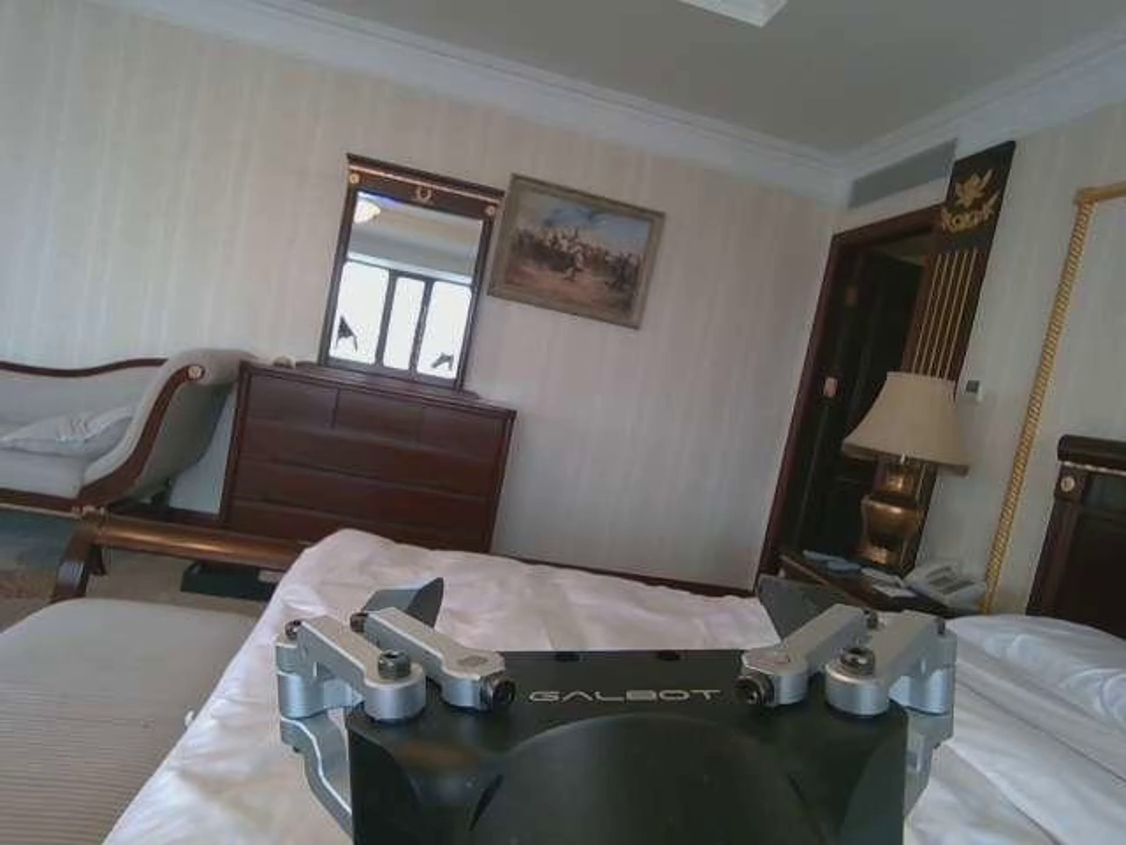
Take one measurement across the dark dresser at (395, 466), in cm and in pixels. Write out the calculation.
Actual size ≈ 114.6 cm
Edges: (232, 442), (502, 482)
Apparent size = sqrt((502 - 232)^2 + (482 - 442)^2) = 273 px
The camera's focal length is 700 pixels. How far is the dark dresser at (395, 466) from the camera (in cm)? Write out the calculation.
Depth = focal length * actual size / apparent size = 700 * 114.6 / 273 = 293.8 cm
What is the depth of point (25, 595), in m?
2.31
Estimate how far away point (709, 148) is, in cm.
358.7
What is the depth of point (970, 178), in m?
2.79
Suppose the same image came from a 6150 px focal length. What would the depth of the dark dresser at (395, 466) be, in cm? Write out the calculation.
Depth = focal length * actual size / apparent size = 6150 * 114.6 / 273 = 2581.6 cm
